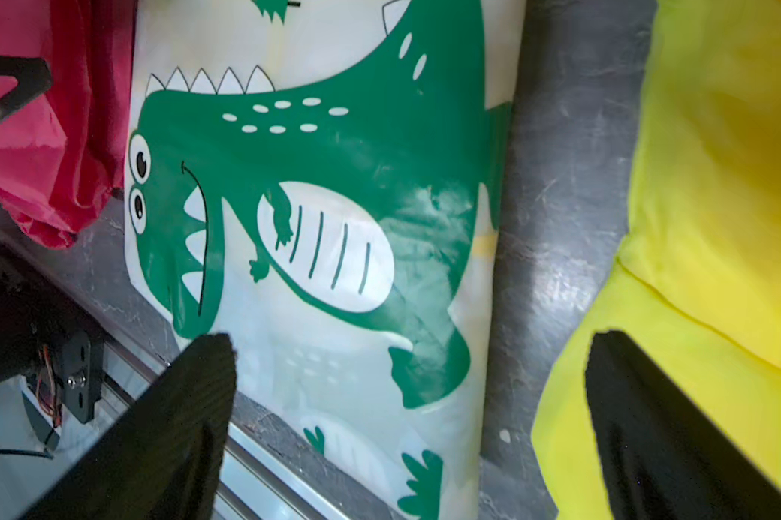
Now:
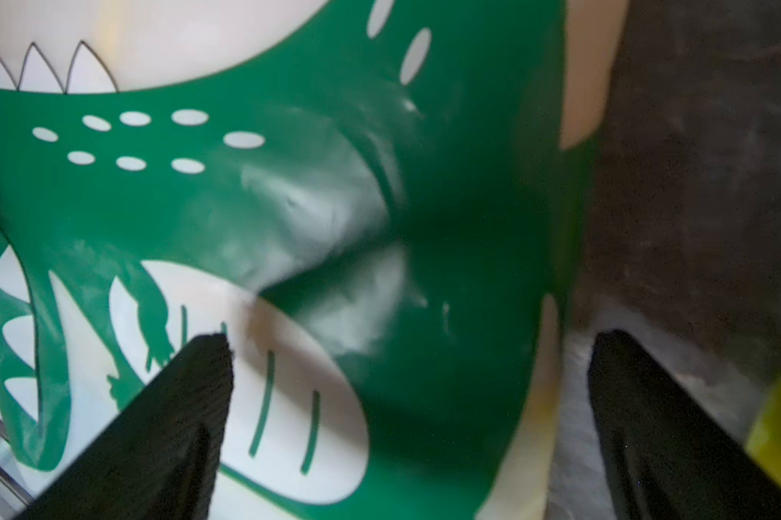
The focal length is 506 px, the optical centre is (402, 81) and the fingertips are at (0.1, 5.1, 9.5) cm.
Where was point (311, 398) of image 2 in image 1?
[366, 247]
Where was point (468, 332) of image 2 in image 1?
[444, 205]
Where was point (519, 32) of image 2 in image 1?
[466, 55]
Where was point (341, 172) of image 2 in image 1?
[386, 125]
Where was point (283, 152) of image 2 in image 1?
[358, 116]
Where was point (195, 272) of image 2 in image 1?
[308, 185]
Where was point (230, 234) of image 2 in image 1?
[329, 162]
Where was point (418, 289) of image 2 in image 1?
[419, 183]
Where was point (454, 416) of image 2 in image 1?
[436, 251]
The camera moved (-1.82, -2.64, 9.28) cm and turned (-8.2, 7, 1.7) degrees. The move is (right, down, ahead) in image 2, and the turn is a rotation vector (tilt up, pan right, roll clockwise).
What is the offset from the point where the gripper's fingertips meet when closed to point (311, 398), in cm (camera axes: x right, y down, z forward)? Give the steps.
In image 1: (366, 247)
Lens distortion: small
Corrected for the turn = (366, 247) rotated by (8.2, -7, -1.7) degrees = (309, 174)
Parallax in y = 174 - 398 = -224 px
Pixels from centre = 174 - 81 = 93 px
Depth = (focal length × move down - pixels from centre × move ahead) / parallax = (506 × (-2.64) - 93 × 9.28) / (-224) = (-1335.84 - 863.04) / (-224) = -2198.88 / (-224) = 9.8 cm
Right of the camera ≈ -1.8 cm
Down from the camera ≈ 5.7 cm
From the fingertips = (right, down, depth) - fingertips = (-1.8, 5.7, 9.8) - (0.1, 5.1, 9.5) = (-1.9, 0.6, 0.3) cm
Between the fingers? yes
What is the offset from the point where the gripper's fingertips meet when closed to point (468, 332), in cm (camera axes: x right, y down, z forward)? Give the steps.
In image 1: (444, 205)
Lens distortion: small
Corrected for the turn = (444, 205) rotated by (8.2, -7, -1.7) degrees = (384, 130)
Parallax in y = 130 - 332 = -202 px
Pixels from centre = 130 - 81 = 49 px
Depth = (focal length × move down - pixels from centre × move ahead) / parallax = (506 × (-2.64) - 49 × 9.28) / (-202) = (-1335.84 - 454.72) / (-202) = -1790.56 / (-202) = 8.9 cm
Right of the camera ≈ 1.2 cm
Down from the camera ≈ 4.1 cm
From the fingertips = (right, down, depth) - fingertips = (1.2, 4.1, 8.9) - (0.1, 5.1, 9.5) = (1.1, -1.0, -0.6) cm
Between the fingers? maybe
